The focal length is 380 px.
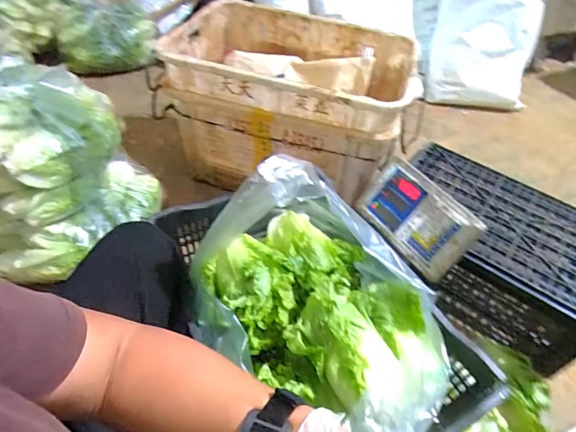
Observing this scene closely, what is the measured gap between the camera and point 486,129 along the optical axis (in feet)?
5.242

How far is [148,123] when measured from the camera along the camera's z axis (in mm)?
1228

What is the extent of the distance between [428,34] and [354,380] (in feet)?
5.892

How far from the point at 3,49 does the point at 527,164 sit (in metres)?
2.050

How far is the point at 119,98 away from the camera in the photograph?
159.1 centimetres

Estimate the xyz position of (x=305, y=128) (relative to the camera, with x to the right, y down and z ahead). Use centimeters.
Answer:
(4.6, -22.7, 97.2)

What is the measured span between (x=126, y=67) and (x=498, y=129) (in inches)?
63.78

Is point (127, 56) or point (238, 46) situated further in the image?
point (127, 56)

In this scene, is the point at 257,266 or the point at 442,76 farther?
the point at 442,76

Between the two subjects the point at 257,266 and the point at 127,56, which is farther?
the point at 127,56

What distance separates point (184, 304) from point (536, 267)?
776mm

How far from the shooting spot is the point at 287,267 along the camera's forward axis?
26.45 inches

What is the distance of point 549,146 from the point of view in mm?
1531

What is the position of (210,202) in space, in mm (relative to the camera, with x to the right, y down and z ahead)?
(-160, -28, 787)

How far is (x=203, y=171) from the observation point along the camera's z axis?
1.245m

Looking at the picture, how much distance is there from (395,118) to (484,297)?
1.669 feet

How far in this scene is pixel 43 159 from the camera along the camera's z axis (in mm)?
813

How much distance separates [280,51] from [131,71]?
678 mm

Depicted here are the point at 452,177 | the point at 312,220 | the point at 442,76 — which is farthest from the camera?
the point at 442,76

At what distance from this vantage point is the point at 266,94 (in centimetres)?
96.0

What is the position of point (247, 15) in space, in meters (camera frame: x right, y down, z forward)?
(-0.127, -0.641, 1.207)

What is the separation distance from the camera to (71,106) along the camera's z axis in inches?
36.20

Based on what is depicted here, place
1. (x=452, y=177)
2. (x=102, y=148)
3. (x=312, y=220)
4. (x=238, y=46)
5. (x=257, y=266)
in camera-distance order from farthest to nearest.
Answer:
(x=238, y=46), (x=452, y=177), (x=102, y=148), (x=312, y=220), (x=257, y=266)
